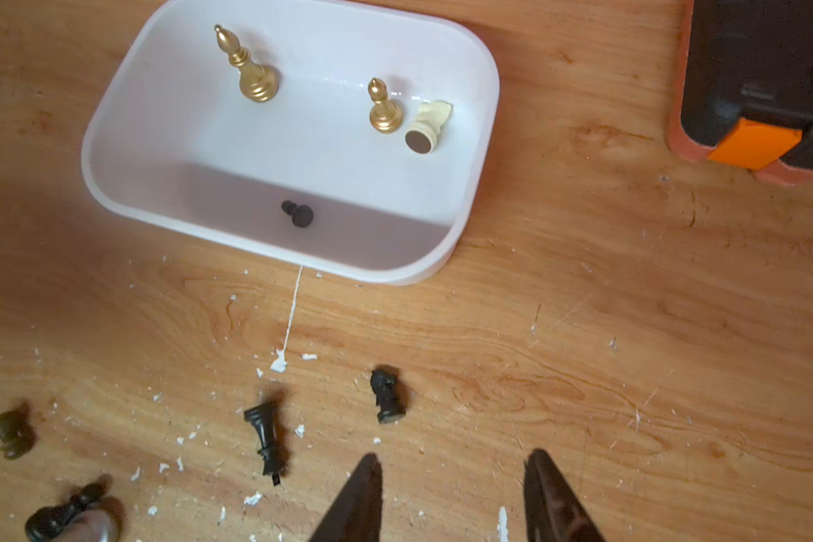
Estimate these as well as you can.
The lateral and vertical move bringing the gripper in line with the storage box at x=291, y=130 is 13.4 cm left and 3.9 cm up.
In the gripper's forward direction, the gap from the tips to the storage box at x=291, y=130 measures 24.9 cm.
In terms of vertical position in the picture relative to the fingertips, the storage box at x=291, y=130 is further up.
